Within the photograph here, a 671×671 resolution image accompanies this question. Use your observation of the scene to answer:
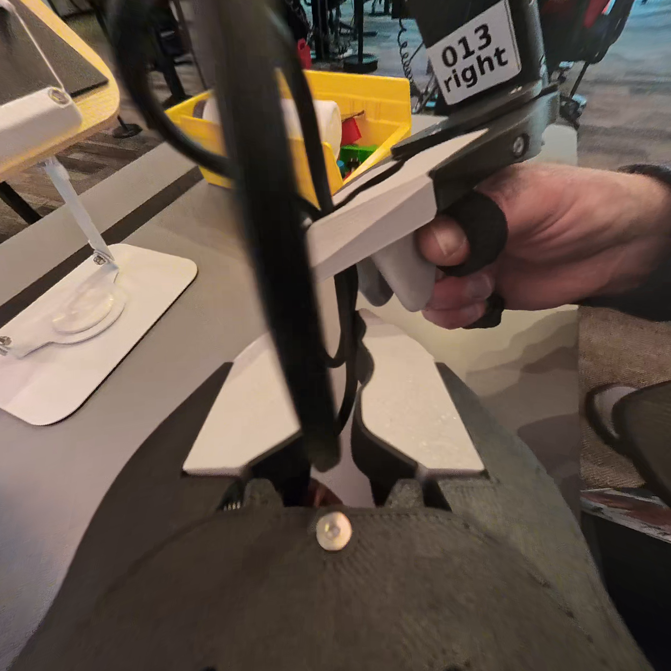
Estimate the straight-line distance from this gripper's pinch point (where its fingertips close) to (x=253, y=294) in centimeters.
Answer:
21.1

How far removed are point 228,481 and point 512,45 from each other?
207 mm

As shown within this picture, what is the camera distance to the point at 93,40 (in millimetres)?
4329

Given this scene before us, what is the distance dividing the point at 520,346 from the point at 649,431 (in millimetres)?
113

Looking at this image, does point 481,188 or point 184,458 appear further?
point 481,188

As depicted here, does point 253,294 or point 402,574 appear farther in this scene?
point 253,294

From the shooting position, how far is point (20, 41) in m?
0.221

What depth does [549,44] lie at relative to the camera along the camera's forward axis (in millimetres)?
1580

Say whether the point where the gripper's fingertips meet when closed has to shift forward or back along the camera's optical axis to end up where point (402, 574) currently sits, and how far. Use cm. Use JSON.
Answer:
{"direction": "back", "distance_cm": 9.9}

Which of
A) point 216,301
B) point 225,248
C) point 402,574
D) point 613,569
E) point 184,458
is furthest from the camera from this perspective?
point 225,248

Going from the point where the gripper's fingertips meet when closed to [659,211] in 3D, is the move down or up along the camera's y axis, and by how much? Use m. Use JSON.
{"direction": "up", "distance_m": 0.051}

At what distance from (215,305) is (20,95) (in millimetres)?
208

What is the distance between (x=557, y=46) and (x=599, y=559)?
8.107ft

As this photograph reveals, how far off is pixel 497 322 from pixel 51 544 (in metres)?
0.349

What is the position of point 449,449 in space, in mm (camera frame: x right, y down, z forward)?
(27, 27, 66)

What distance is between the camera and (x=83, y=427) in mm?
251

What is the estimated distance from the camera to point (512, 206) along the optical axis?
120mm

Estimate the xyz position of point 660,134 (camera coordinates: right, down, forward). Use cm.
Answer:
(212.4, -131.5, 184.1)

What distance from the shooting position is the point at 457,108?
16.3 cm

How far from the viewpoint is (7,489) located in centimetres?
22.6

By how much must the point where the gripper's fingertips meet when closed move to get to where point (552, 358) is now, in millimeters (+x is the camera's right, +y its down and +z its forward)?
(196, 31, 113)

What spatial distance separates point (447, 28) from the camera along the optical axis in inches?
5.31

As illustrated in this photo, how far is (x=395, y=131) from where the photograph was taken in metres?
0.420

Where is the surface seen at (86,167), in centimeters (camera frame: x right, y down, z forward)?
(-190.8, -128.4, 215.7)

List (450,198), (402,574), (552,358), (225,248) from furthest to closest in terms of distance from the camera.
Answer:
1. (225,248)
2. (552,358)
3. (450,198)
4. (402,574)

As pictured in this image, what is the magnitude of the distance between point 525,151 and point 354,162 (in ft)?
1.185

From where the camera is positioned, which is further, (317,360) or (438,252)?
(438,252)
